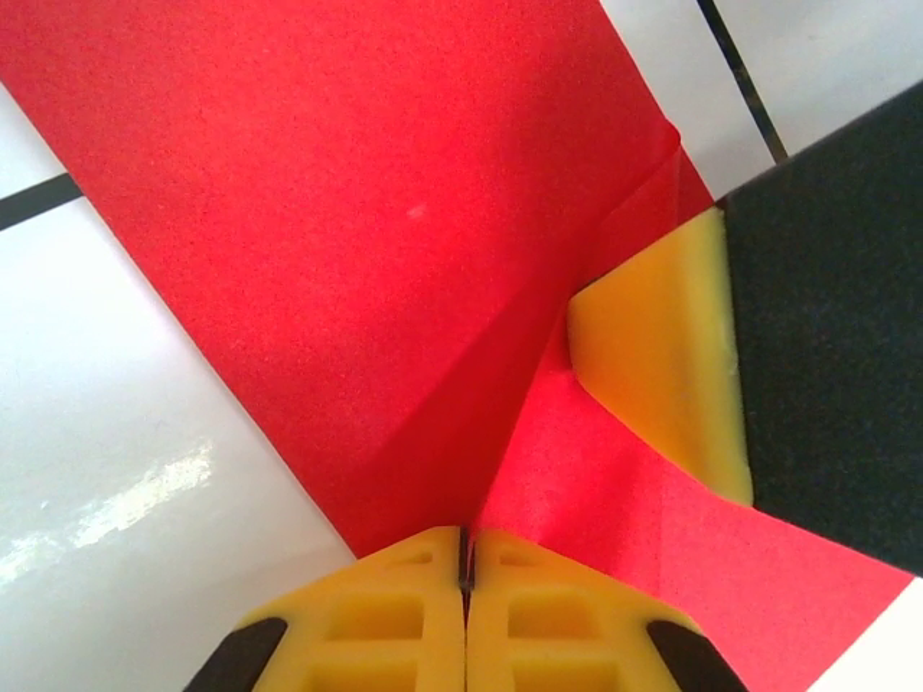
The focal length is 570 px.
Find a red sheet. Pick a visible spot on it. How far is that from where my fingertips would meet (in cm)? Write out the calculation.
Where the fingertips would meet: at (467, 557), depth ≈ 9.4 cm
Red sheet: at (369, 195), depth ≈ 9.6 cm
Ahead = object depth - fingertip depth = 9.6 - 9.4 = 0.2 cm
Right of the fingertips ≈ -1.6 cm
Down from the fingertips ≈ -6.0 cm
Straight-line distance = √(ahead² + right² + down²) = √(0.2² + (-1.6)² + (-6.0)²) = 6.2 cm
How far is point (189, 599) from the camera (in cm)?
8.6
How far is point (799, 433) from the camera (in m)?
0.062
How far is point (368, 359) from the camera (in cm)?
9.4
